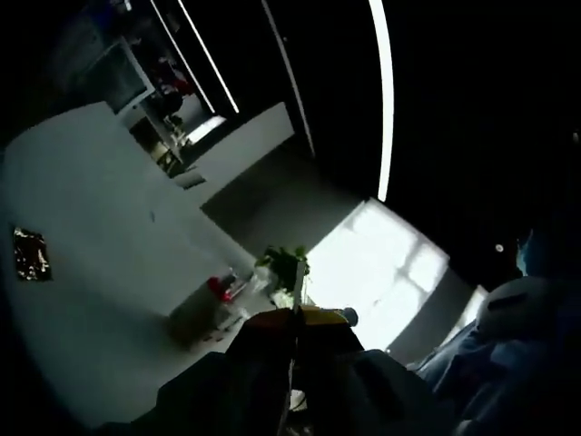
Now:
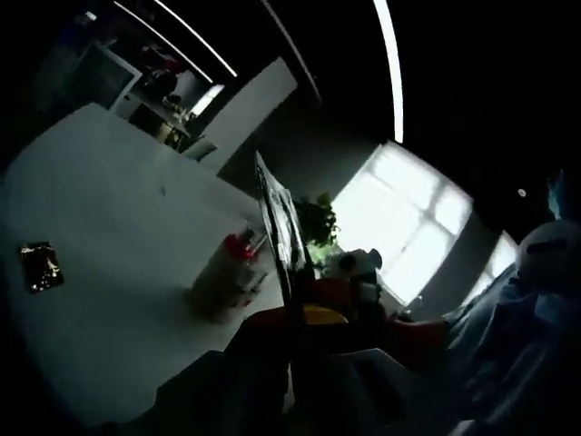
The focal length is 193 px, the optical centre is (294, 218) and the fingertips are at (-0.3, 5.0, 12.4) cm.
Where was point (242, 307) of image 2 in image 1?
[214, 342]
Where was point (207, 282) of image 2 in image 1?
[186, 315]
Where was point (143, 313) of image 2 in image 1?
[126, 330]
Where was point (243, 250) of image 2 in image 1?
[223, 293]
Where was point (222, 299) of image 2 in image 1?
[198, 332]
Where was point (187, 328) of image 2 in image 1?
[164, 352]
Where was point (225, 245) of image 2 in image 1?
[207, 286]
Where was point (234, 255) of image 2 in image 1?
[215, 296]
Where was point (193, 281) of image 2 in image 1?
[171, 311]
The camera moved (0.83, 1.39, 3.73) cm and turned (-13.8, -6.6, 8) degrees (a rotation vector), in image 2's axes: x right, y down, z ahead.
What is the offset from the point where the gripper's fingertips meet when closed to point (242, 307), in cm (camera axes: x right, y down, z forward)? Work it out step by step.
In image 1: (214, 342)
Lens distortion: too large to triangulate
Depth by eye: about 27.5 cm
Right of the camera: about -8.1 cm
Down from the camera: about 14.2 cm
Offset = (right, down, depth) - fingertips = (-8.1, 14.2, 27.5) - (-0.3, 5.0, 12.4) = (-7.8, 9.2, 15.1) cm
Would the fingertips close on that exact spot? no
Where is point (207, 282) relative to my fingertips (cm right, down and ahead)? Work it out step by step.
In image 1: (186, 315)
Lens distortion: too large to triangulate
Depth by eye: about 25.2 cm
Right of the camera: about -12.7 cm
Down from the camera: about 9.5 cm
Offset = (right, down, depth) - fingertips = (-12.7, 9.5, 25.2) - (-0.3, 5.0, 12.4) = (-12.4, 4.5, 12.8) cm
Would the fingertips close on that exact spot? no
